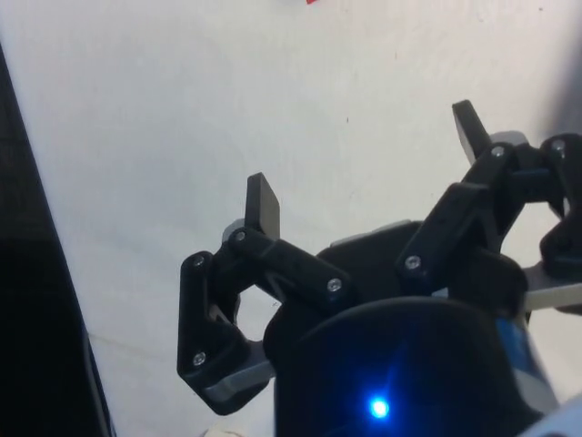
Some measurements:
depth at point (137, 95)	0.49 meters
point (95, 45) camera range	0.47 meters
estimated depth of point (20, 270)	1.54 meters
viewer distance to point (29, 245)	1.56 meters
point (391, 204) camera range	0.57 meters
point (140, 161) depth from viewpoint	0.54 meters
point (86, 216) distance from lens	0.58 meters
